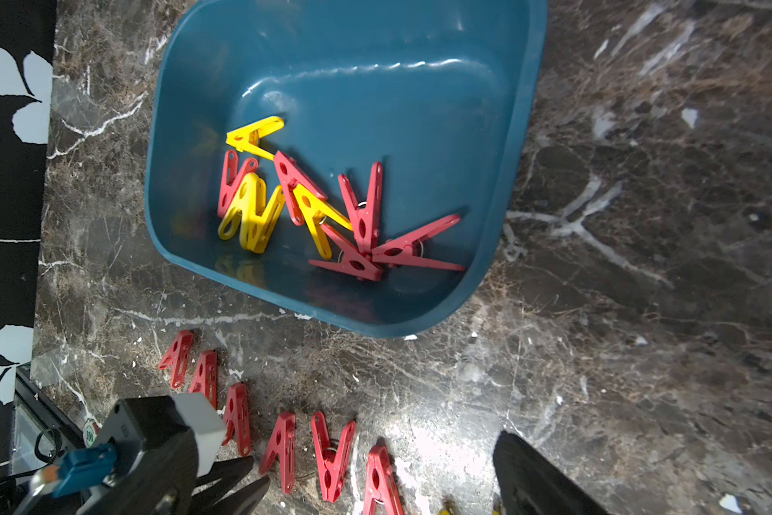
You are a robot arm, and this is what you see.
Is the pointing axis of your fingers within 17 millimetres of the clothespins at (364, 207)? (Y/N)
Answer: N.
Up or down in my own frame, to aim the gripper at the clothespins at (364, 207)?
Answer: Up.
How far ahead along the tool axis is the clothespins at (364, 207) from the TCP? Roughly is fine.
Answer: 14 centimetres.
